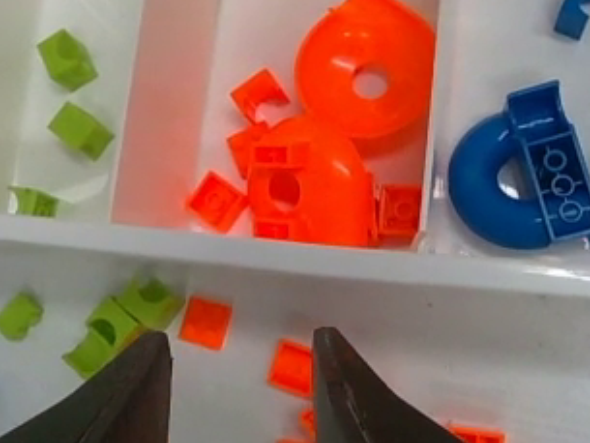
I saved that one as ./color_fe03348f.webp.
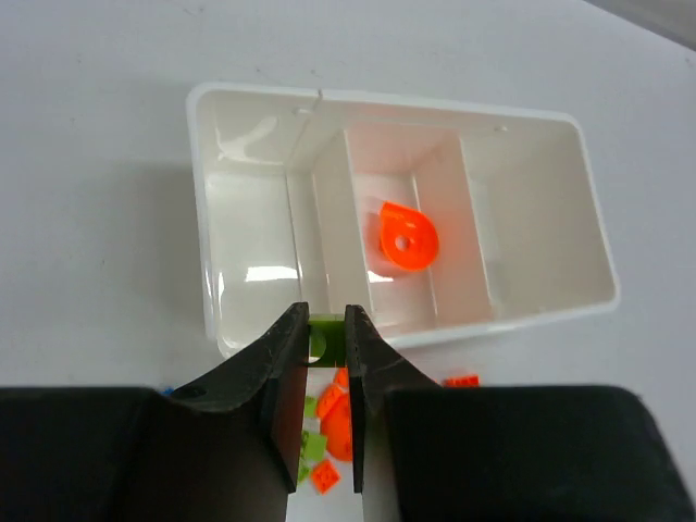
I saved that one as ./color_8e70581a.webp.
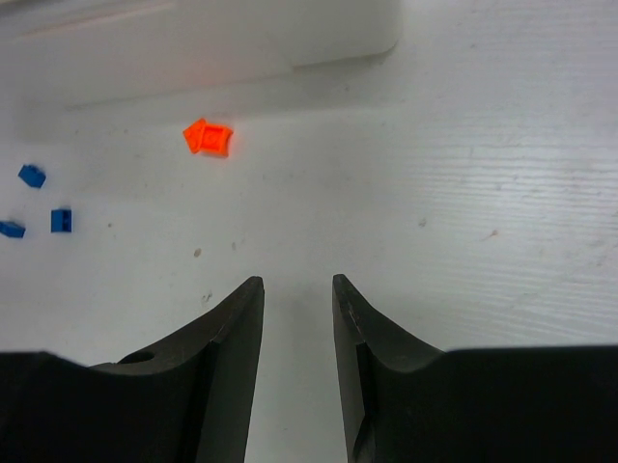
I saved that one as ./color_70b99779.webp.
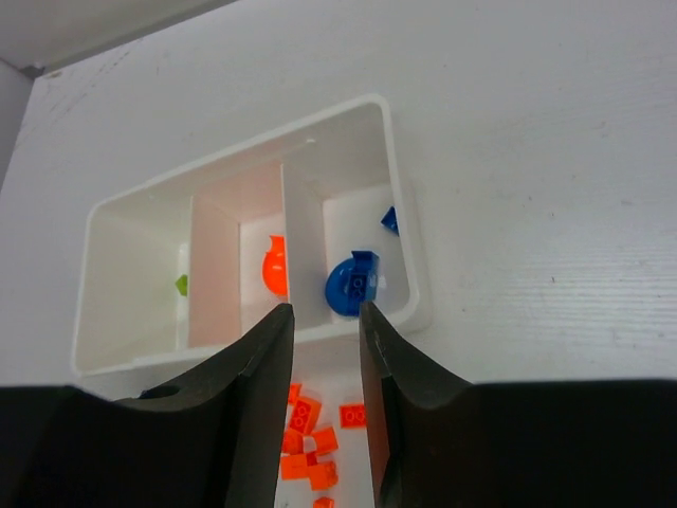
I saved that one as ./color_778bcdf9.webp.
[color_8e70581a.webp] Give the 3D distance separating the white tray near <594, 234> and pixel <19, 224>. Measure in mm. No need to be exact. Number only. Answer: 367
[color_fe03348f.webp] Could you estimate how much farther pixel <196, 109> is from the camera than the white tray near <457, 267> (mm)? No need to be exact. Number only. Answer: 107
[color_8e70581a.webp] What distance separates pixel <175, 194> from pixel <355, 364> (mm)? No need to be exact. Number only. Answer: 232
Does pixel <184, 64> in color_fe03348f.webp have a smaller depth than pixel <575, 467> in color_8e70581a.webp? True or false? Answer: False.
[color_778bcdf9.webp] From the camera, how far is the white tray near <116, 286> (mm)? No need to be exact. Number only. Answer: 351
